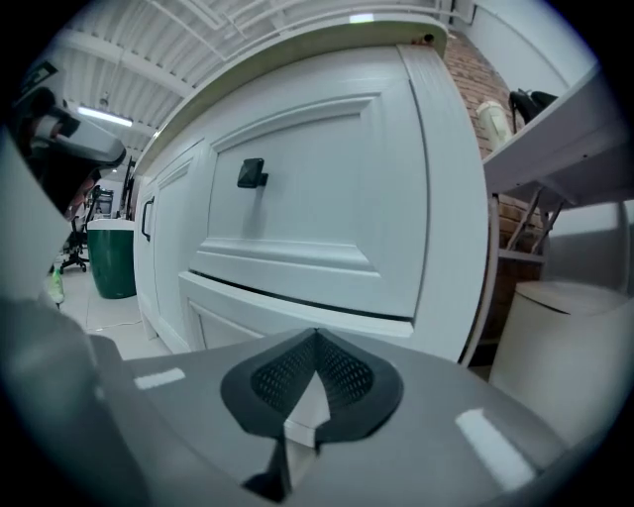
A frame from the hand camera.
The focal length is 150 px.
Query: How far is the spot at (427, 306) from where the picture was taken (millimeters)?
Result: About 91 millimeters.
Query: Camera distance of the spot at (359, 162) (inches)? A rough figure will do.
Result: Close to 4 inches.
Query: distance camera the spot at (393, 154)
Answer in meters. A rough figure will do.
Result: 0.09 meters.
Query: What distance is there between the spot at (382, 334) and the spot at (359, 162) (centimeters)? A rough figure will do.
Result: Best guess: 13 centimeters.
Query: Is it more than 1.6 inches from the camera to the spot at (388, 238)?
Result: yep
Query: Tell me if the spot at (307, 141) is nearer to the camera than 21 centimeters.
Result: yep
